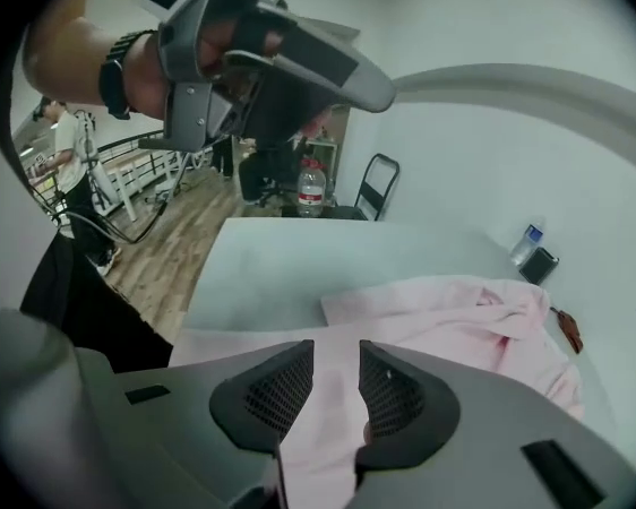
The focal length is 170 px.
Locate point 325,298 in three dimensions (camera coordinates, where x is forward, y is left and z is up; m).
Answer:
(0.240, -0.010, -0.063)

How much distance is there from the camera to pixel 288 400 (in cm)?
7.9

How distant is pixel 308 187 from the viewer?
4.537ft

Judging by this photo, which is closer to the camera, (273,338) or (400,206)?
(273,338)

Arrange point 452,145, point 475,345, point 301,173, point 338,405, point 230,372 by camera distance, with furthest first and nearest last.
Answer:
point 301,173 > point 452,145 > point 475,345 > point 338,405 > point 230,372

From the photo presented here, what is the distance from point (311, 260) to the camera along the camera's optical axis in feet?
0.982

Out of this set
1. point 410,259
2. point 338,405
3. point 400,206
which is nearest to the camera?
point 338,405

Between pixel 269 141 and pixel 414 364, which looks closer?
pixel 414 364

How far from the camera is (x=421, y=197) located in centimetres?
96.7

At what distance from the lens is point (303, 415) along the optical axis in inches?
4.63

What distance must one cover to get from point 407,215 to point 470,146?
1.965ft

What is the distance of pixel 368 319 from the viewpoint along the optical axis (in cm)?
19.6

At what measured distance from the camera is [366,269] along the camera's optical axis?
29.7cm

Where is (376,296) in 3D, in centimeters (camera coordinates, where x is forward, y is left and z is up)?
(24.9, -8.9, -6.6)

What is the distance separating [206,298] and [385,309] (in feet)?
0.842

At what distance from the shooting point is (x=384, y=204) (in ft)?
4.368

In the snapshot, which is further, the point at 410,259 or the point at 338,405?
the point at 410,259

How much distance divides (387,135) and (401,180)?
0.518m

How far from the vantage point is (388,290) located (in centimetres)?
26.1

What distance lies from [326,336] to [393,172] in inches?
55.83

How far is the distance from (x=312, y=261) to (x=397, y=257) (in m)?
0.181

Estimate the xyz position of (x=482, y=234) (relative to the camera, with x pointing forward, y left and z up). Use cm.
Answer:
(54.6, -70.5, 9.3)

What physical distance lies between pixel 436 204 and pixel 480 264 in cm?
62.9
